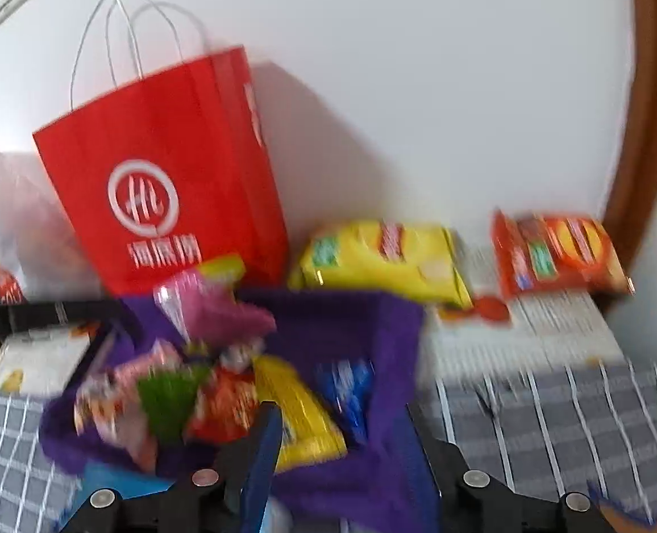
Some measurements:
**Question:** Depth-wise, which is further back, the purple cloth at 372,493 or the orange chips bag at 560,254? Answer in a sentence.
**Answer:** Between the purple cloth at 372,493 and the orange chips bag at 560,254, the one lying at greater depth is the orange chips bag.

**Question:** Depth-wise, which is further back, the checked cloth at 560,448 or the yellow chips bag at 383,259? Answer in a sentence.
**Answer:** Between the checked cloth at 560,448 and the yellow chips bag at 383,259, the one lying at greater depth is the yellow chips bag.

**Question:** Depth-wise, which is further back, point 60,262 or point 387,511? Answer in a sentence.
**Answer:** Between point 60,262 and point 387,511, the one lying at greater depth is point 60,262.

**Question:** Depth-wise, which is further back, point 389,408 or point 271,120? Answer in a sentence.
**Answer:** Between point 389,408 and point 271,120, the one lying at greater depth is point 271,120.

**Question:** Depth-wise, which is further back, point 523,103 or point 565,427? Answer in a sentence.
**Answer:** Between point 523,103 and point 565,427, the one lying at greater depth is point 523,103.

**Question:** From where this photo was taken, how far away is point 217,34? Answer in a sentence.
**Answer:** Along the camera's viewing axis, point 217,34 is 0.301 m out.

